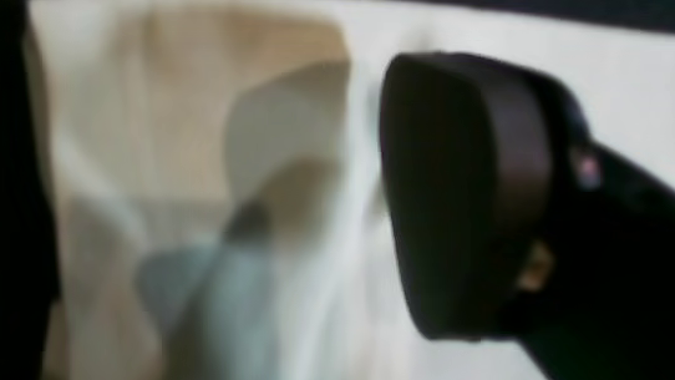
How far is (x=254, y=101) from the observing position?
102 mm

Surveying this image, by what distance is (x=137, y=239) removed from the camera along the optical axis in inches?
3.86

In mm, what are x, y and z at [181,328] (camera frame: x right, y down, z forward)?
(-24, 21, 102)

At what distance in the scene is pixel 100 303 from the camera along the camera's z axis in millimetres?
98

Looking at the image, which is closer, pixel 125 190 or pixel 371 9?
pixel 125 190

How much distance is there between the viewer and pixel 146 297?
10.0 centimetres

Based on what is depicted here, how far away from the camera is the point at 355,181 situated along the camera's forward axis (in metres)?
0.109

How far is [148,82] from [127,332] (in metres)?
0.038

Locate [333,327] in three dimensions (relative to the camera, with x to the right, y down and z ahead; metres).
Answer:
(-0.001, 0.021, 0.112)

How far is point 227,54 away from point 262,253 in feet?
0.102

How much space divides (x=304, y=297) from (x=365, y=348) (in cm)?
1.5

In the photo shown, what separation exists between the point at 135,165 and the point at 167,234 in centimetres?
1.2

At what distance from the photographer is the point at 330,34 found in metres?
0.114

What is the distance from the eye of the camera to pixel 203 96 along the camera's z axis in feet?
0.327

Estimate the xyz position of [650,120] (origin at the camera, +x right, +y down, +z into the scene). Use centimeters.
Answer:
(6.0, -1.5, 15.2)

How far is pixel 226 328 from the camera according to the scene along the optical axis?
0.342ft

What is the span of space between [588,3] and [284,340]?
0.292 feet

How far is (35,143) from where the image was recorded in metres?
0.101
